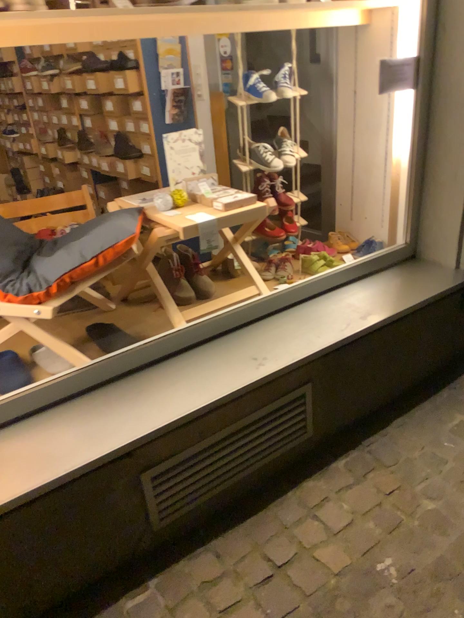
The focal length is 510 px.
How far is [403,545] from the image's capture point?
147 centimetres

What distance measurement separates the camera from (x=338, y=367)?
175 cm

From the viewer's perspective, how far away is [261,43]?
8.89 ft

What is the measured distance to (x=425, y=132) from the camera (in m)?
2.05

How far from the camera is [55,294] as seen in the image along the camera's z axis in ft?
5.05

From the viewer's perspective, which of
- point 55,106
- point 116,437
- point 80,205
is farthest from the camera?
point 55,106

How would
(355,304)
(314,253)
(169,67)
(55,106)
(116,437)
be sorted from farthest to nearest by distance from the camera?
(55,106) > (169,67) > (314,253) > (355,304) > (116,437)

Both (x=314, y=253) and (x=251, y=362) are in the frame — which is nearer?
(x=251, y=362)

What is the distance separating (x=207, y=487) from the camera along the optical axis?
1.58m

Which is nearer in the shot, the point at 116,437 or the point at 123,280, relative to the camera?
the point at 116,437

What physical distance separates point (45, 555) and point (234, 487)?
0.59 m

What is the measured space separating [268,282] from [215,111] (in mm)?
1501

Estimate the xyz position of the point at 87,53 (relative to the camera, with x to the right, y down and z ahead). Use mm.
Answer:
(-939, -1627, 3326)

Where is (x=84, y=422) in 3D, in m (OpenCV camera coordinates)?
(-0.40, 0.33, 1.41)

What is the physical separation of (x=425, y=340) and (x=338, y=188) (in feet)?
2.81

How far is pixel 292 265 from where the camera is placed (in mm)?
2254

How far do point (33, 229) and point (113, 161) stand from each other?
1.20 m

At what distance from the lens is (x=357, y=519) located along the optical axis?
156 cm

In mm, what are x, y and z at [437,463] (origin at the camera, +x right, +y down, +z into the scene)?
(698, 546, 1724)

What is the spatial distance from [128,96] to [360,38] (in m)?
1.57

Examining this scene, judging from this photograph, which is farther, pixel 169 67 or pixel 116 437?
pixel 169 67

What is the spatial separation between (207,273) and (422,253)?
94cm

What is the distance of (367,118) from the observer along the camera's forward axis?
2236 mm
